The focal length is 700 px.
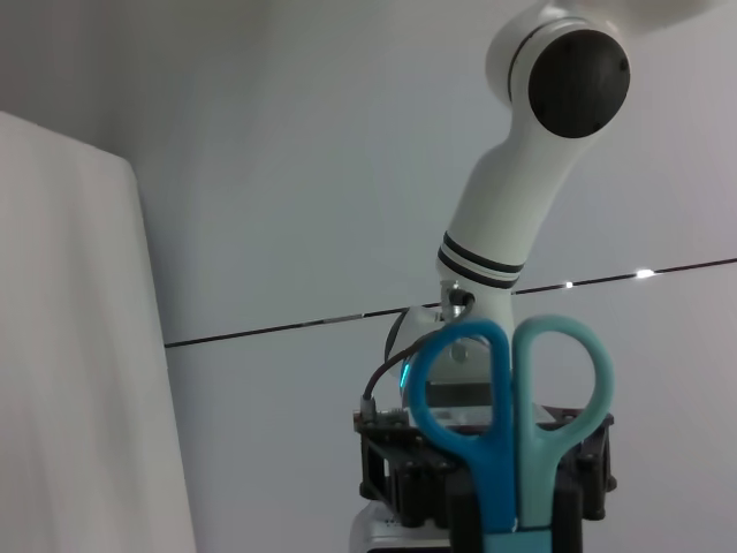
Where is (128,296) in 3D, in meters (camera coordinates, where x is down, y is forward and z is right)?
(0.017, 0.628, -0.222)

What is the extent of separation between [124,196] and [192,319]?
0.156 metres

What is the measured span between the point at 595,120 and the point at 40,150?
1.168 ft

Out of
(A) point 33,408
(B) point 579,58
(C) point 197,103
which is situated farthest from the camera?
(C) point 197,103

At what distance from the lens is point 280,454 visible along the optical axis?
2.513 feet

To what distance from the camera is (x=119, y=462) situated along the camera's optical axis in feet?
1.790

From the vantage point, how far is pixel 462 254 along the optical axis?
399 millimetres

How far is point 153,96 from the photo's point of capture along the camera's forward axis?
70.1 centimetres

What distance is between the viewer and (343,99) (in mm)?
715

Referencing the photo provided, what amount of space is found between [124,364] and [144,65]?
303 millimetres

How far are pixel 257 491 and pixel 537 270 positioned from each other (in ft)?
1.275

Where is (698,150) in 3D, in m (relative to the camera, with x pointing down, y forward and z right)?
(-0.136, 0.747, 0.341)

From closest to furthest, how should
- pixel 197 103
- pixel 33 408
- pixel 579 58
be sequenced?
pixel 579 58, pixel 33 408, pixel 197 103

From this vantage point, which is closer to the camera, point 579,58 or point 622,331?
point 579,58

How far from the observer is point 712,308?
2.545 ft

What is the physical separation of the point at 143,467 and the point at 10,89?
0.392m

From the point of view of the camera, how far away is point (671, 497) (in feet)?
2.595

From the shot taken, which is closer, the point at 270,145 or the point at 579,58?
the point at 579,58

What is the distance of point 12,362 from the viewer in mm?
388

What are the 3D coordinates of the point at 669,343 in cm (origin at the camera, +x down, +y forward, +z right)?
(7.3, 77.7, 32.4)

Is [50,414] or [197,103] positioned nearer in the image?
[50,414]

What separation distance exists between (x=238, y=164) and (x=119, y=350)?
23.7 cm

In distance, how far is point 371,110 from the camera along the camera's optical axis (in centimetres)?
72.0
